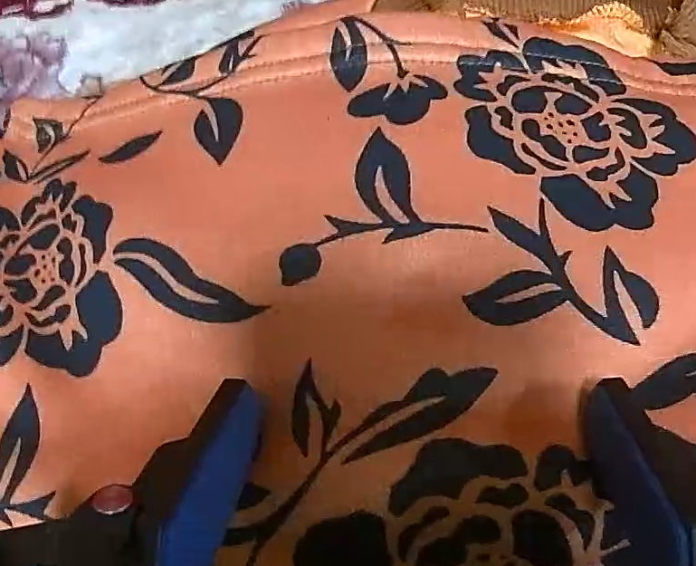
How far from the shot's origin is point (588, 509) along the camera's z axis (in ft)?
0.331

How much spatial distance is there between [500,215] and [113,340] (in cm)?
10.4

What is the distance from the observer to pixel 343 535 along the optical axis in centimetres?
10.6

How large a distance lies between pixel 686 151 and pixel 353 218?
0.344 feet

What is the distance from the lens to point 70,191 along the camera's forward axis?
0.168 metres

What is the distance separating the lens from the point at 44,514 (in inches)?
4.39

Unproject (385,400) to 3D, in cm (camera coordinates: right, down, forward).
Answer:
(0.8, 2.6, 12.0)

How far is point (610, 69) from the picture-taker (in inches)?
6.51

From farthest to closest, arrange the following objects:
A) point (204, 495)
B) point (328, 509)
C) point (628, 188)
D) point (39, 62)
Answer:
point (39, 62), point (628, 188), point (328, 509), point (204, 495)

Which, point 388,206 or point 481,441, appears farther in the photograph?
point 388,206

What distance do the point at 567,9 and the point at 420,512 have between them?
205mm

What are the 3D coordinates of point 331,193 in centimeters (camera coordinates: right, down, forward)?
(-0.5, -2.4, 14.9)

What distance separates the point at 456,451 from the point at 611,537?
0.038 m

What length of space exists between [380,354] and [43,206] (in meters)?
0.123

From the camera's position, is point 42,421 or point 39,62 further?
point 39,62

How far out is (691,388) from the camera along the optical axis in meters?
0.110

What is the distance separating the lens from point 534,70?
0.535 feet

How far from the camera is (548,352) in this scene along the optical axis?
4.72 inches

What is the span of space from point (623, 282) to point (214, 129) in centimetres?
12.9

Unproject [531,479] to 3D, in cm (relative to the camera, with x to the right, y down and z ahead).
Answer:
(3.7, 4.1, 10.6)

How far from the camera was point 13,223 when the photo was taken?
0.533ft

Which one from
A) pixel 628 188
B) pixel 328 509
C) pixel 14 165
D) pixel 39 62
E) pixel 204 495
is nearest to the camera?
pixel 204 495

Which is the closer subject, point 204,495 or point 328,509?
point 204,495
